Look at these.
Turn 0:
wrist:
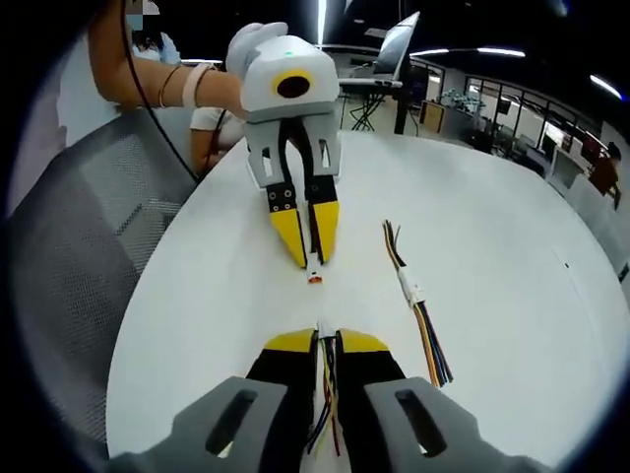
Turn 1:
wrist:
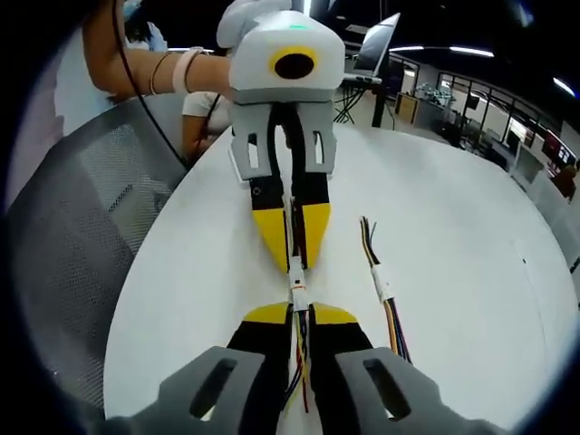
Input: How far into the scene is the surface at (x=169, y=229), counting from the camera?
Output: 7.5 inches
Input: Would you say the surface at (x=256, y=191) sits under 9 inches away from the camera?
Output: Yep
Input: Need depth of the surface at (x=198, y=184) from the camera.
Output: 10.1 inches
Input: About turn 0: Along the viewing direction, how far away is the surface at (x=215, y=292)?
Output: 5.9 inches
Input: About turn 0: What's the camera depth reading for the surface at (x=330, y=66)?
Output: 4.1 inches
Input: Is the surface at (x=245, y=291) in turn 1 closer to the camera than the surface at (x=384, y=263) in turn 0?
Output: Yep
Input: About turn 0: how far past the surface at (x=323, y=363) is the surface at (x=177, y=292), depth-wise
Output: 1.2 inches
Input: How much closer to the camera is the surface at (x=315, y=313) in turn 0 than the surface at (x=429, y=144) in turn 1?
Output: 12.5 inches
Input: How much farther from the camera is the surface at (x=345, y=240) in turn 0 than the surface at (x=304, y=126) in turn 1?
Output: 2.5 inches
